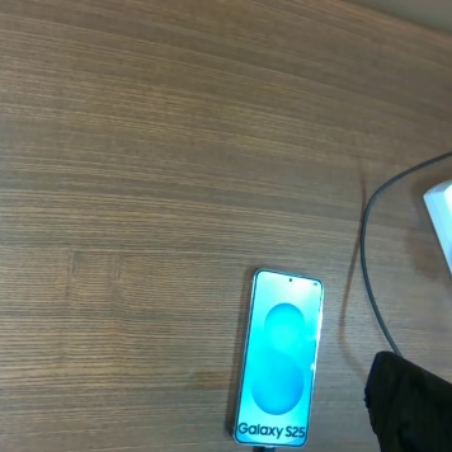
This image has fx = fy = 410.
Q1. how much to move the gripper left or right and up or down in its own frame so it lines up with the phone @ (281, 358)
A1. Right: 99mm, down: 186mm.

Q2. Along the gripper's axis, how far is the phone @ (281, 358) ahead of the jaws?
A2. ~201mm.

